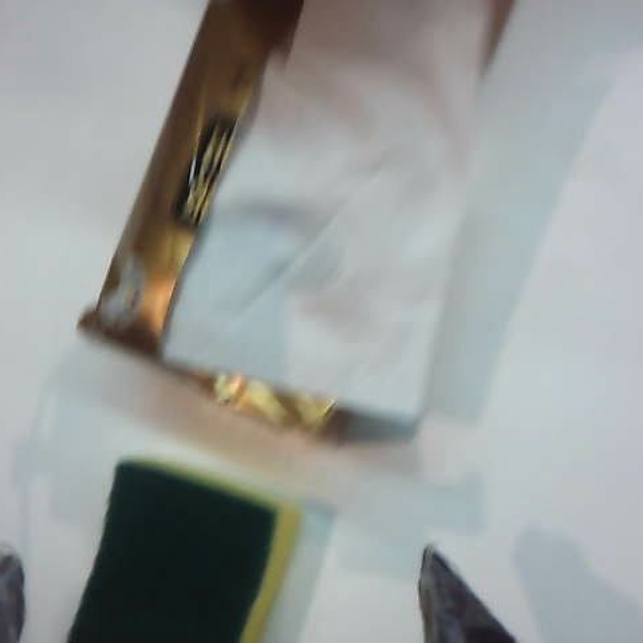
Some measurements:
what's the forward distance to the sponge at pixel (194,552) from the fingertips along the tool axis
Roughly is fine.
0.08 m
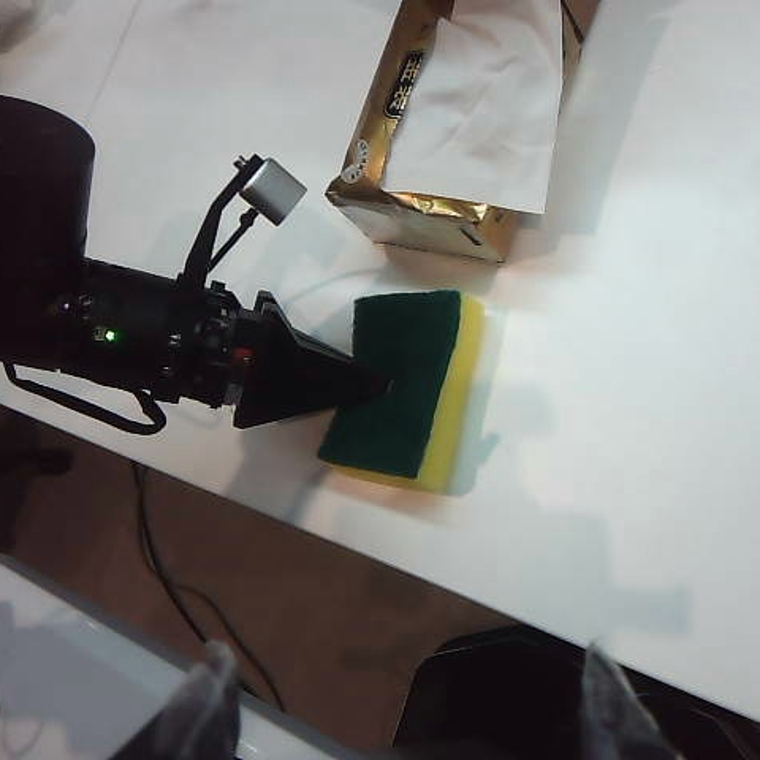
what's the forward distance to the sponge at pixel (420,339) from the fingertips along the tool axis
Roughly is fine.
0.27 m
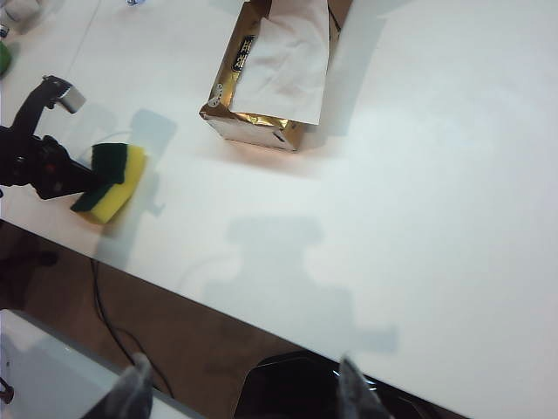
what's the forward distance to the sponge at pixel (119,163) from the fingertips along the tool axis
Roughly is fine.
0.38 m
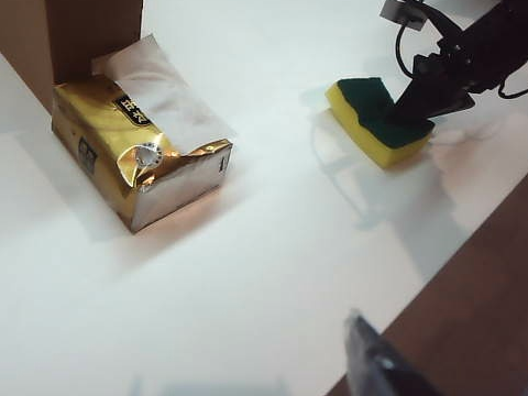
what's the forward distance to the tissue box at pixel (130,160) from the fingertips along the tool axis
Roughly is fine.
0.26 m
